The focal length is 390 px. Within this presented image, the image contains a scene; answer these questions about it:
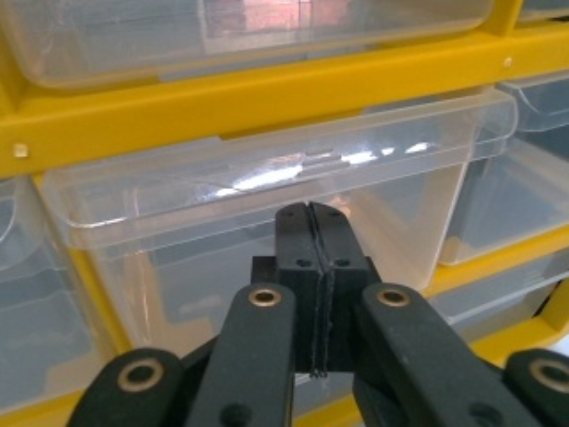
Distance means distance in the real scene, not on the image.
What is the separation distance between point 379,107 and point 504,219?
9.5 centimetres

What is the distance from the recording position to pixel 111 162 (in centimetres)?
8.2

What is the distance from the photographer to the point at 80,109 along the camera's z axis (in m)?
0.074

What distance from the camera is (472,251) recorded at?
0.169 m

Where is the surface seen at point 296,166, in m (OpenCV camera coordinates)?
(0.003, -0.012, 0.099)

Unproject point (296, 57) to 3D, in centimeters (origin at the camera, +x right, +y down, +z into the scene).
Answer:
(0.3, -3.7, 9.3)

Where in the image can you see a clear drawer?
[272, 201]

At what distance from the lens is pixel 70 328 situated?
111 millimetres

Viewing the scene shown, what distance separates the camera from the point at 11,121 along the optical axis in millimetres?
70

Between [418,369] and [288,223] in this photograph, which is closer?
[418,369]

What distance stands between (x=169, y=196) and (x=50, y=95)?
3.2cm

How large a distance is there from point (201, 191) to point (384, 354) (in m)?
0.055

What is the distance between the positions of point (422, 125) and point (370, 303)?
0.061 m

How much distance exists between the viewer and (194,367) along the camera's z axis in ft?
0.202

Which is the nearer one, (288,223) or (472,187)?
(288,223)

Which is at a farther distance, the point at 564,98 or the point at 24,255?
the point at 564,98

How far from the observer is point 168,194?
0.091m

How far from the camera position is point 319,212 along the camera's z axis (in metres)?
0.109
